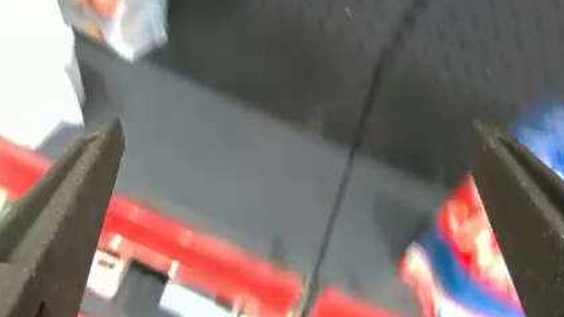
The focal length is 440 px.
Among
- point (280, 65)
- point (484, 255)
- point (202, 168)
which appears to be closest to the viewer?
point (484, 255)

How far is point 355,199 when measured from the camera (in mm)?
391

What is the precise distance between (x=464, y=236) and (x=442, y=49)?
28.2cm

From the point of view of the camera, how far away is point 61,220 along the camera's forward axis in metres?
0.090

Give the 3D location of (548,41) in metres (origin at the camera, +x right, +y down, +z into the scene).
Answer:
(0.263, -0.116, 0.454)

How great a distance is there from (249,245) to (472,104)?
32.6 centimetres

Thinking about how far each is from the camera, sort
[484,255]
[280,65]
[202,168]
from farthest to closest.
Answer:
1. [280,65]
2. [202,168]
3. [484,255]

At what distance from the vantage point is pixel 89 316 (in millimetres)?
662

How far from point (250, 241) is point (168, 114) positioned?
0.139 metres

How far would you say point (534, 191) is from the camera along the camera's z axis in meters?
0.103

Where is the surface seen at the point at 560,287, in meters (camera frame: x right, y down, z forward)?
(0.054, 0.025, 0.090)

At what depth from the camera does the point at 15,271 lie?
76mm

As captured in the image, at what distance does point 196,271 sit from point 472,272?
191 millimetres

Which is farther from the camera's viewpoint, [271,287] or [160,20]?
[160,20]

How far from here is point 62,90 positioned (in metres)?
0.320

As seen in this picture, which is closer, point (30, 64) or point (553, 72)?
point (30, 64)

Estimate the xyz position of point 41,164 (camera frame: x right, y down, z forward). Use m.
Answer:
(-0.184, 0.005, 0.330)

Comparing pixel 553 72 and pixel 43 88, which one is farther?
pixel 553 72

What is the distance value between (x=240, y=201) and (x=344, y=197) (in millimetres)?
93

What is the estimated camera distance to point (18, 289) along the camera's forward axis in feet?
0.238

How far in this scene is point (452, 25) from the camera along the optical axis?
47.1 centimetres

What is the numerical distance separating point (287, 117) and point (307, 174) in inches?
2.61

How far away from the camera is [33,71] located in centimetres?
28.1
